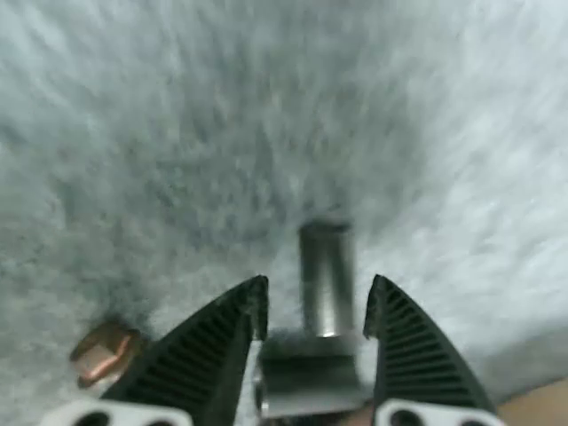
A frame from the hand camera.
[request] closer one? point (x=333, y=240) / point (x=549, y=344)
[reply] Point (x=333, y=240).
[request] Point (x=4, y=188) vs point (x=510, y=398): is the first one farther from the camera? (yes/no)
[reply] No.
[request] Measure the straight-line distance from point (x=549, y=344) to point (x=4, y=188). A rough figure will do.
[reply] 21 cm.
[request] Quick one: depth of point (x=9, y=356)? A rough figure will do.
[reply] 12 cm.
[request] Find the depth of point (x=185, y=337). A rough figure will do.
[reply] 10 cm.
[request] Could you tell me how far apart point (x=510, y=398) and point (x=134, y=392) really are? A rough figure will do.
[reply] 16 cm.
